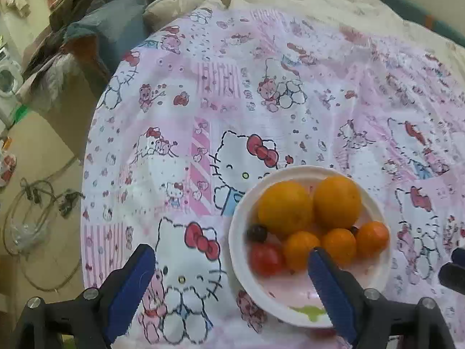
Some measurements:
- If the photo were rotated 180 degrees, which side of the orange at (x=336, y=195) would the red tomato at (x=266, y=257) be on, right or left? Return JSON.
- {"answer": "right"}
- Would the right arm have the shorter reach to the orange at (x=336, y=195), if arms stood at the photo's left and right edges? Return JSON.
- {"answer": "yes"}
